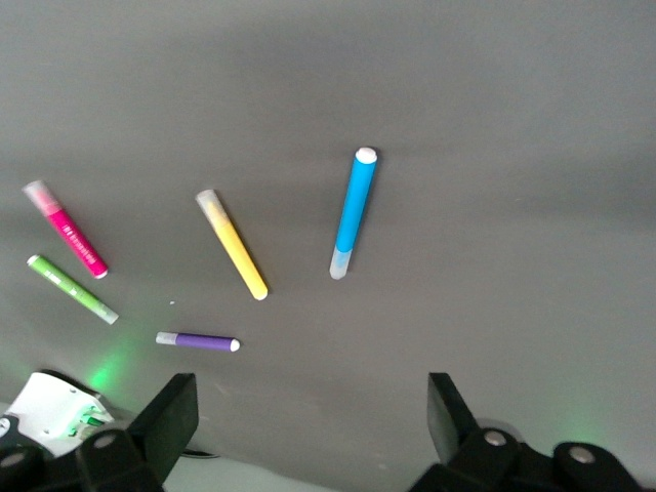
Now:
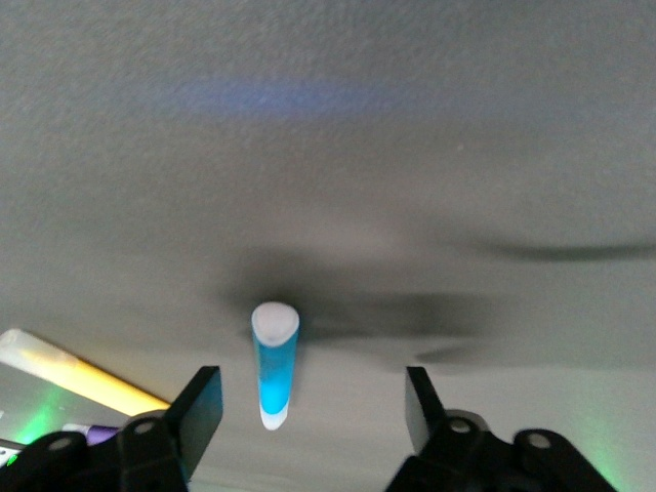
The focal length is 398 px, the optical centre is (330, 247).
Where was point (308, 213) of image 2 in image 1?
[389, 86]
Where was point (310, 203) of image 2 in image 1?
[391, 81]
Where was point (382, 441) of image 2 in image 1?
[400, 313]
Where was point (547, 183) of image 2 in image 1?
[469, 71]
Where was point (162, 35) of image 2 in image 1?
[362, 16]
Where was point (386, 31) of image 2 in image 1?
[421, 17]
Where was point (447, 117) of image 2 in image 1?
[437, 44]
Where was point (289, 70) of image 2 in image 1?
[394, 28]
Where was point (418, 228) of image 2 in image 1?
[428, 93]
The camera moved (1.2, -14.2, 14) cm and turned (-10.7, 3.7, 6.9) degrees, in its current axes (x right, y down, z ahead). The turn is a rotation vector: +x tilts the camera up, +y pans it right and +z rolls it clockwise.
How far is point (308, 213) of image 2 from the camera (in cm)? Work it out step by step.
Match in image 1: (389, 86)
Lens distortion: small
Without the rotation = (389, 86) rotated by (10.7, -3.7, -6.9) degrees = (341, -12)
Parallax in y = -12 − 213 = -225 px
Pixels from centre = -12 − 247 = -259 px
Depth = (focal length × move down − pixels from centre × move ahead) / parallax = (398 × (-14.2) − (-259) × 14) / (-225) = (-5651.6 − (-3626)) / (-225) = -2025.6 / (-225) = 9.0 cm
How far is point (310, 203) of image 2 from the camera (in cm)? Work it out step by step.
Match in image 1: (391, 81)
Lens distortion: small
Without the rotation = (391, 81) rotated by (10.7, -3.7, -6.9) degrees = (343, -19)
Parallax in y = -19 − 203 = -222 px
Pixels from centre = -19 − 247 = -266 px
Depth = (focal length × move down − pixels from centre × move ahead) / parallax = (398 × (-14.2) − (-266) × 14) / (-222) = (-5651.6 − (-3724)) / (-222) = -1927.6 / (-222) = 8.7 cm
